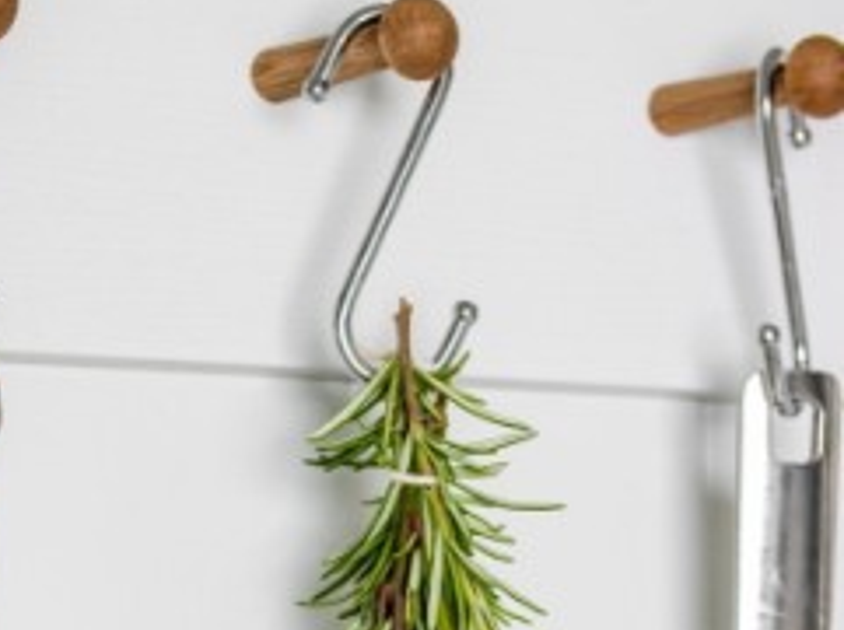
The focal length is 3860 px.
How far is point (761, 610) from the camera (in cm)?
104.6
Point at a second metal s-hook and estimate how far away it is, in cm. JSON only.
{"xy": [351, 57], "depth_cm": 100.3}
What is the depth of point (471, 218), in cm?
104.6
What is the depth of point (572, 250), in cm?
105.8
